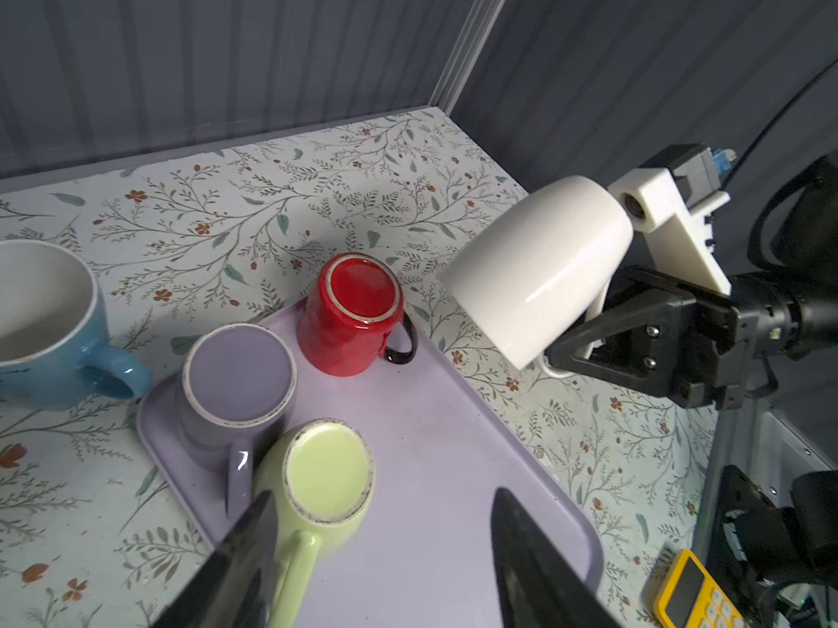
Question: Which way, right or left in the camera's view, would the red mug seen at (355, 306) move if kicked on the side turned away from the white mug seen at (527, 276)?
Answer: right

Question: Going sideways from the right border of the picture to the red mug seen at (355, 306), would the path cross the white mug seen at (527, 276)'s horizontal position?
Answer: yes

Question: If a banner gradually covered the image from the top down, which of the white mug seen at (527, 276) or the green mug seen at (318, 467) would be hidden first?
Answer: the white mug

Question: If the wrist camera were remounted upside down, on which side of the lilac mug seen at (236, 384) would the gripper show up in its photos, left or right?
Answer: left

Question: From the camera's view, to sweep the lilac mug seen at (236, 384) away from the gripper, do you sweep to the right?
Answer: no

